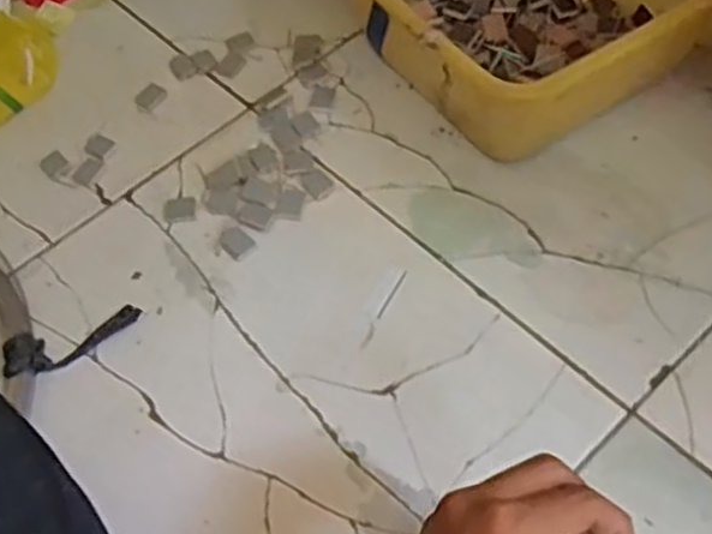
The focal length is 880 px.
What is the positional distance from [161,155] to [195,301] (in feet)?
0.49

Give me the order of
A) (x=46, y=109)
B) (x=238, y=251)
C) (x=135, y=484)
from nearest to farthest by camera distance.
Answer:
(x=135, y=484) → (x=238, y=251) → (x=46, y=109)

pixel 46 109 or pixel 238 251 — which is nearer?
pixel 238 251

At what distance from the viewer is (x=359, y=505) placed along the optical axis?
0.58 meters

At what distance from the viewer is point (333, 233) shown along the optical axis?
0.68 m

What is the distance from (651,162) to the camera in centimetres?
70.9

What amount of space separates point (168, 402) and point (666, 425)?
0.33 metres

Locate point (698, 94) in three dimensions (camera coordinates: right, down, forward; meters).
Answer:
(0.282, -0.146, 0.745)

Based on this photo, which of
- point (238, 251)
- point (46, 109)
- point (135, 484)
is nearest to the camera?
point (135, 484)

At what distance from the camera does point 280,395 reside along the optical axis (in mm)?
616

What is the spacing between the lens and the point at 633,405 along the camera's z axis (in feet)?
1.97

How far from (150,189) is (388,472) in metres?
0.30

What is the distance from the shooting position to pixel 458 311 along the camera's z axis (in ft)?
2.10

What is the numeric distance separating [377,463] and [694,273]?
0.869 feet

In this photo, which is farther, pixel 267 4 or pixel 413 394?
pixel 267 4

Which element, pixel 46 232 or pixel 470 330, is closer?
pixel 470 330

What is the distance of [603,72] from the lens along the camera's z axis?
2.113ft

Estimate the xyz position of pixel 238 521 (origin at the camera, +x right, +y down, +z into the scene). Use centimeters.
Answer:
(-7.6, 15.8, 57.1)

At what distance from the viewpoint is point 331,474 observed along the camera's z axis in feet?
1.93

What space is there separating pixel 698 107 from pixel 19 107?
58.6cm

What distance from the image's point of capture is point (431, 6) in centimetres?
77.7

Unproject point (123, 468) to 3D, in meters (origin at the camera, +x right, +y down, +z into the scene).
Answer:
(-0.154, 0.130, 0.583)

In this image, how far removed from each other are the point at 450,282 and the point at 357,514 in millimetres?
177
